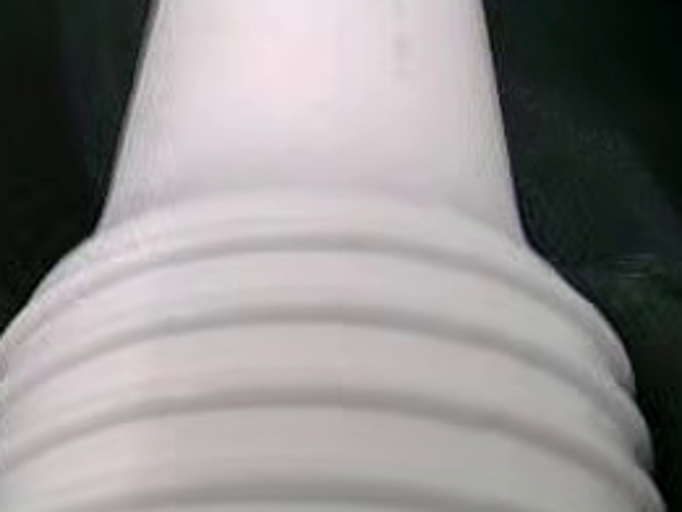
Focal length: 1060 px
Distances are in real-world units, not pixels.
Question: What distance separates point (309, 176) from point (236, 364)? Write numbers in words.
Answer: Two centimetres

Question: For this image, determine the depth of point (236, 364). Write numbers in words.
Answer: Six centimetres

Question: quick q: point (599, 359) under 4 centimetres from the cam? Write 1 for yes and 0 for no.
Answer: 0

